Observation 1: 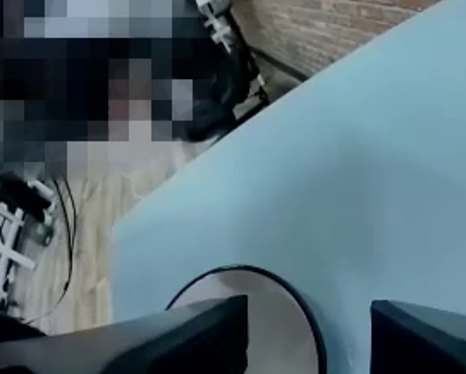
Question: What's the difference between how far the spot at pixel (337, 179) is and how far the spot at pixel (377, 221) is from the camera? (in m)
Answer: 0.040

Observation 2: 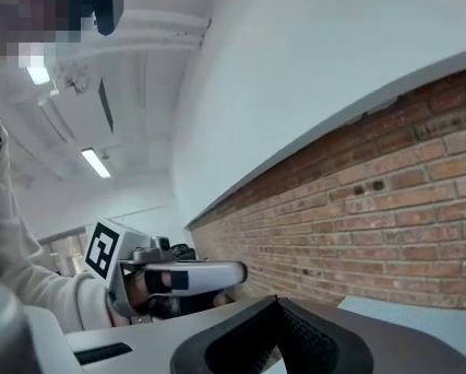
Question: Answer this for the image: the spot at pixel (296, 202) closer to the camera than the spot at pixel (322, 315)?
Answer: No

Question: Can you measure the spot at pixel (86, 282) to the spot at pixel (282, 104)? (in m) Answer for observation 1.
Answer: 1.920

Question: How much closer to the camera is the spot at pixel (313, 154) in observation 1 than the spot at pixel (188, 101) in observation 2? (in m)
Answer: 1.552

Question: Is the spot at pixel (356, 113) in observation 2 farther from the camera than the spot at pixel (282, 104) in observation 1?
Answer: Yes

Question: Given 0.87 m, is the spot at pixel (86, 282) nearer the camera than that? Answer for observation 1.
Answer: No

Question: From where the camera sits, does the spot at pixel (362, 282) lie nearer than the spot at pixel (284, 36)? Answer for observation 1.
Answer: Yes

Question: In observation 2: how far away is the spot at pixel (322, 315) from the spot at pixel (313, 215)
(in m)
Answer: 0.663

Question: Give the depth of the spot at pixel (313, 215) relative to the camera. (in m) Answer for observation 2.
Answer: 0.649

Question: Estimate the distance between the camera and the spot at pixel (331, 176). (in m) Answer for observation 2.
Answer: 0.552

